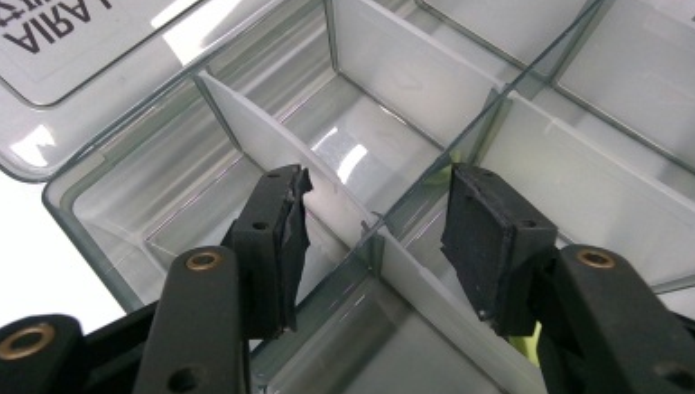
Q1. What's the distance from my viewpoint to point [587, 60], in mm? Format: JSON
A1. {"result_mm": 129}

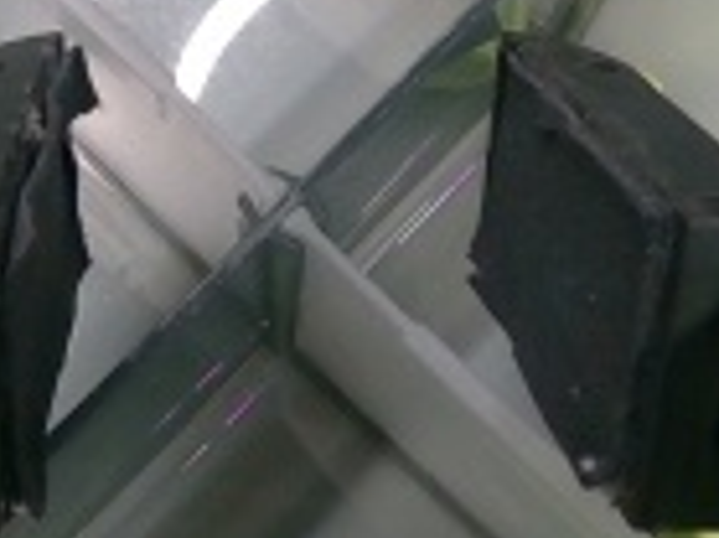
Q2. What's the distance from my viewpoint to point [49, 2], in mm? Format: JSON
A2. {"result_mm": 88}

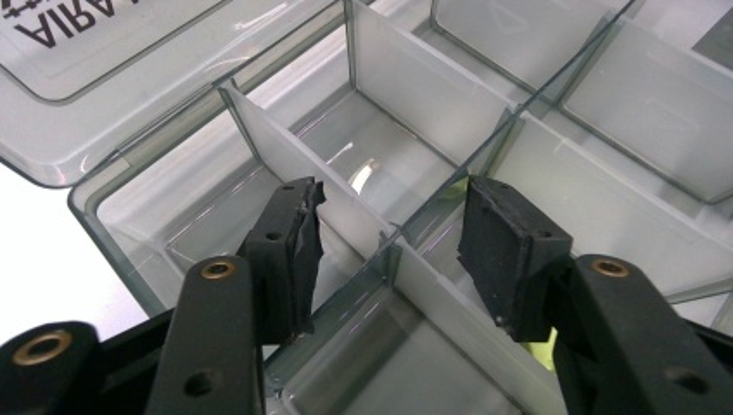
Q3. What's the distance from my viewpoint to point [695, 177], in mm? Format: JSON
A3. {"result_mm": 128}

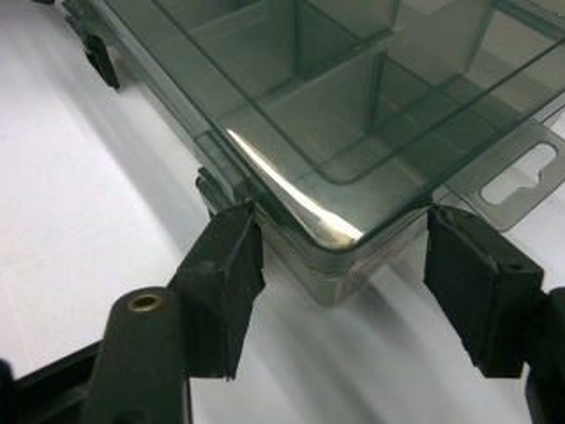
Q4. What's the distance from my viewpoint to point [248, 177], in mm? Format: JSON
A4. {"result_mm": 101}

